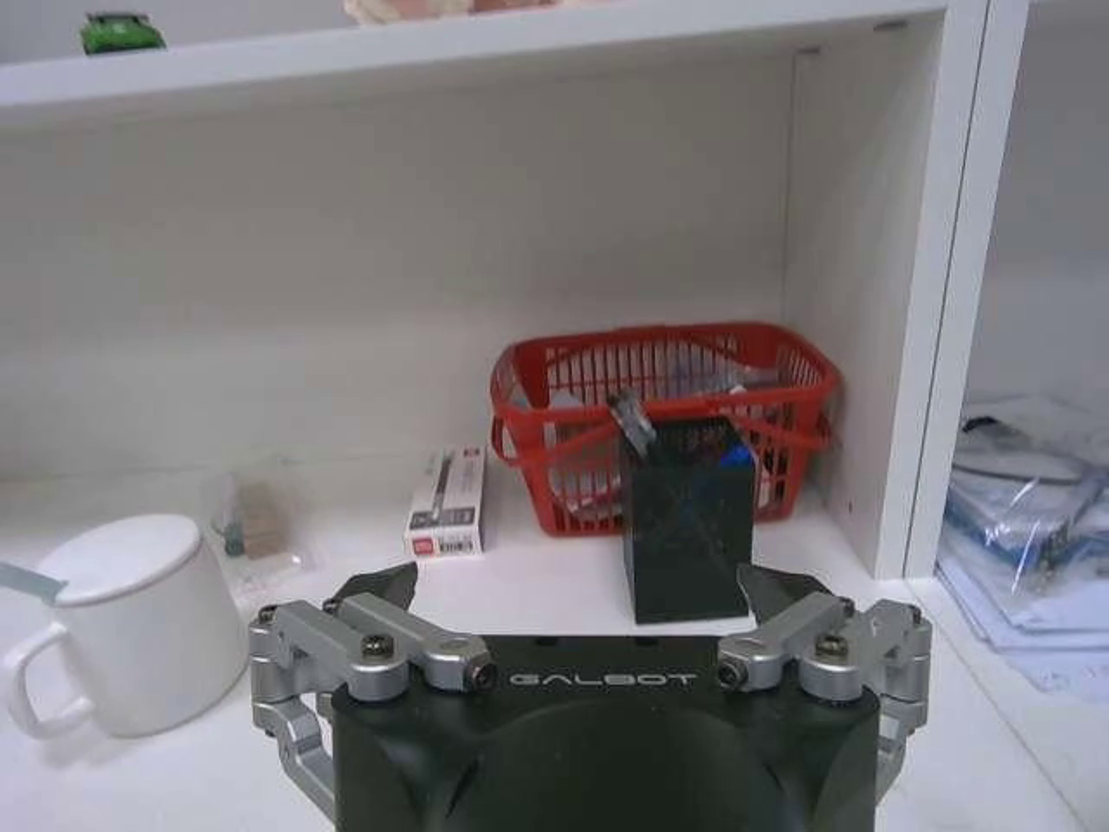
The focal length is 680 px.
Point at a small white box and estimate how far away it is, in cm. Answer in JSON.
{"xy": [453, 503], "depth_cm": 54.1}
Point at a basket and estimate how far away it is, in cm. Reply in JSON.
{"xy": [690, 408], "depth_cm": 44.5}
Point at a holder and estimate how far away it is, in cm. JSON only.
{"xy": [688, 517], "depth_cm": 39.2}
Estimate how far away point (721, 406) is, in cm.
45.2
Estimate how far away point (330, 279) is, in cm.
61.3
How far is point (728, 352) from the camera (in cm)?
62.1
